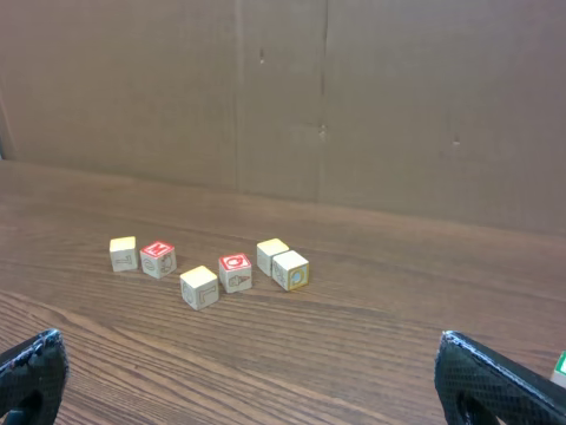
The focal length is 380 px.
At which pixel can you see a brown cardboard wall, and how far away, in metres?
(348, 96), 0.583 metres

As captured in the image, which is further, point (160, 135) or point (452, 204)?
point (160, 135)

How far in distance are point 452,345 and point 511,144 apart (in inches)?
21.02

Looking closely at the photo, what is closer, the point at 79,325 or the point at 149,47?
the point at 79,325

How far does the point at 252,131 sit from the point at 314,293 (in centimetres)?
33.2

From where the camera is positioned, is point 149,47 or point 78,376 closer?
point 78,376

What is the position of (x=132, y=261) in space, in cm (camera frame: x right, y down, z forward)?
(-18.6, 6.0, 45.8)

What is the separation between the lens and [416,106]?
0.56 metres

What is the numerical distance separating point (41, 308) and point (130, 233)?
17.8 cm

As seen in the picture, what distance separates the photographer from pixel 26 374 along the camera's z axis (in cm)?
7.4

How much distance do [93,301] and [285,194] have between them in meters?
0.37

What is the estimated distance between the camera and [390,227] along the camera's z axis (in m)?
0.58

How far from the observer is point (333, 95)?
588 mm

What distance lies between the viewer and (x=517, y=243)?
537mm

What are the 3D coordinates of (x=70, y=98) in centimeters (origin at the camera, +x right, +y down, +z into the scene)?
(-45.4, -24.3, 77.4)

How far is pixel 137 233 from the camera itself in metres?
0.55

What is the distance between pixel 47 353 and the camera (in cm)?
8.2

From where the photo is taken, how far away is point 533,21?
482mm
